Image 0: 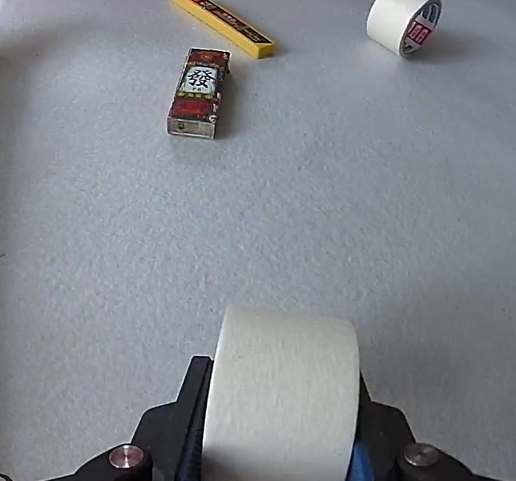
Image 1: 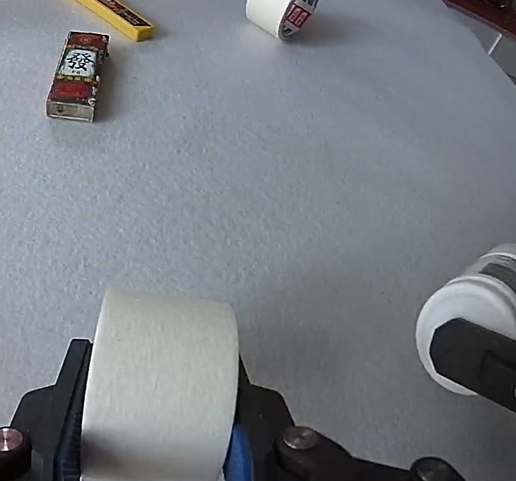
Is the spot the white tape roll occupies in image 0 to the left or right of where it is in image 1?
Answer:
right
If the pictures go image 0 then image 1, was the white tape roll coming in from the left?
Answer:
no
